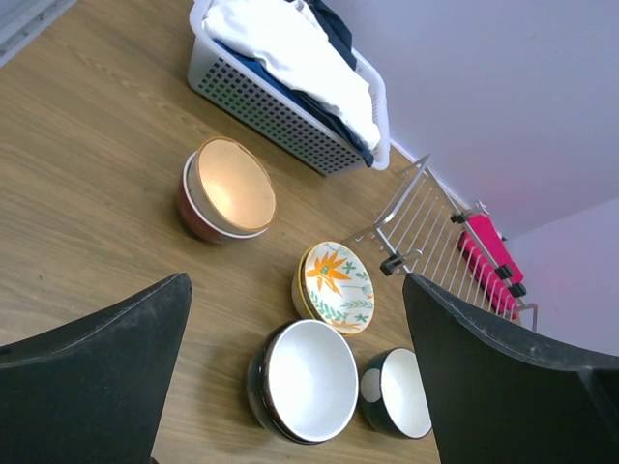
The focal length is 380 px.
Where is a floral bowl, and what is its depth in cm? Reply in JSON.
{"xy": [336, 282], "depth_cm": 53.0}
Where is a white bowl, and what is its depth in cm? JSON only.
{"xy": [312, 381], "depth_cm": 42.6}
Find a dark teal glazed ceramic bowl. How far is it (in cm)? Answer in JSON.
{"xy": [392, 398], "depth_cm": 46.9}
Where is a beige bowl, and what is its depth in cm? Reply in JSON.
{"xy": [230, 188], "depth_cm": 46.4}
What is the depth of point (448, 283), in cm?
79.7
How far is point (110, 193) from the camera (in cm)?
39.9
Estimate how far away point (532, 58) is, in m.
0.71
